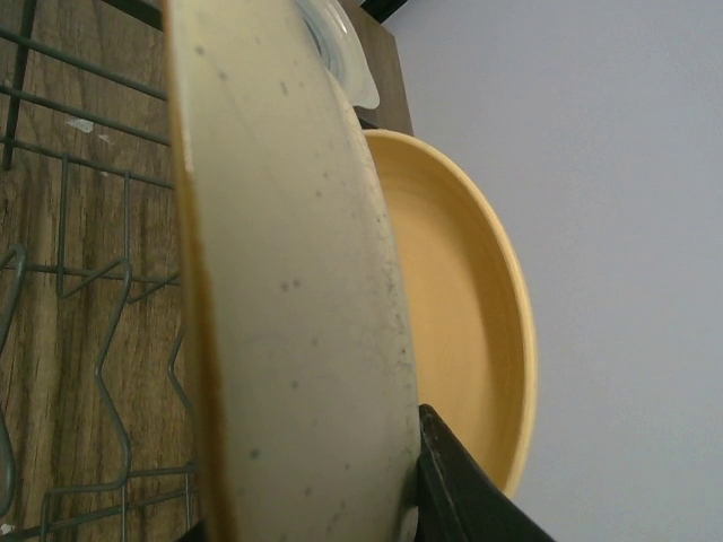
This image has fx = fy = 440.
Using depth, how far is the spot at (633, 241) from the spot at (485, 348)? Straight line: 0.298 m.
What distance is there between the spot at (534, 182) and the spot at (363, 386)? Around 0.441 m.
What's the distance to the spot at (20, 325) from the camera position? About 0.205 m.
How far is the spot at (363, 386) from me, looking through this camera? It's roughly 0.063 m from the lens.
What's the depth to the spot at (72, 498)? Roughly 0.199 m.
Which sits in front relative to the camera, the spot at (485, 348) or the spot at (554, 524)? Going with the spot at (485, 348).
